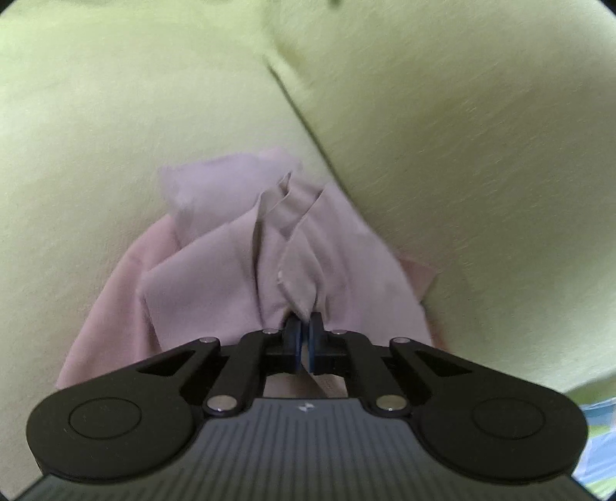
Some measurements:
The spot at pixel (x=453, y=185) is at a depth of 27.4 cm.
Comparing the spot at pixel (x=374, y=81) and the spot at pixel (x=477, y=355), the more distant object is the spot at pixel (x=477, y=355).
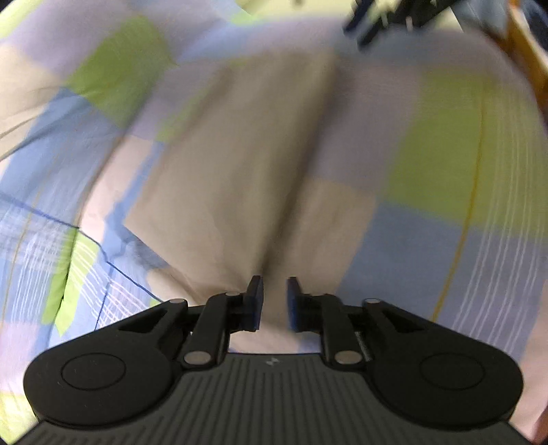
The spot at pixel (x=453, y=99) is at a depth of 17.0 cm.
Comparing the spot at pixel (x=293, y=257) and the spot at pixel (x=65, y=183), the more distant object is the spot at pixel (x=65, y=183).
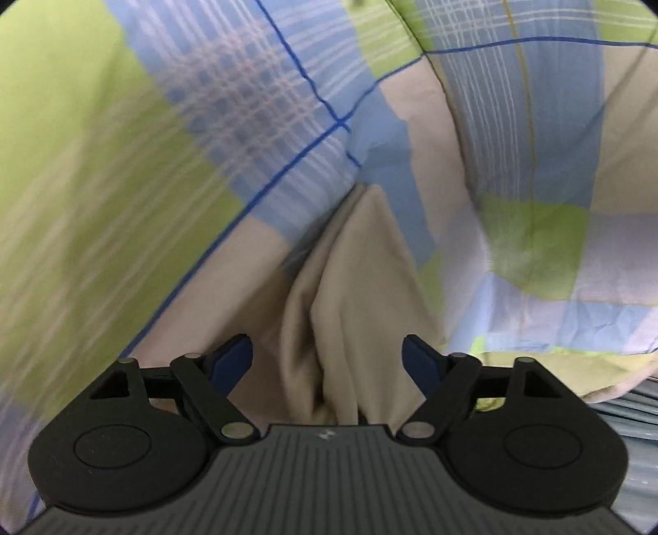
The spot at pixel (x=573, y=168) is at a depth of 19.5 cm.
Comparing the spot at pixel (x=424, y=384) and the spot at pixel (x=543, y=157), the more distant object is the spot at pixel (x=543, y=157).
